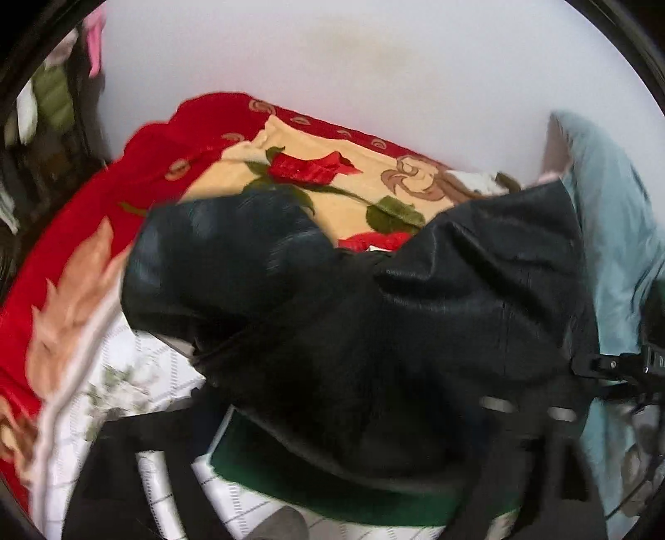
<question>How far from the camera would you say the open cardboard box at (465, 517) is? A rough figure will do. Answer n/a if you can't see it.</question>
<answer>n/a</answer>
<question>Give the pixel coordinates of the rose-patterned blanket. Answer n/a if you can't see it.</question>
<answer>(366, 175)</answer>
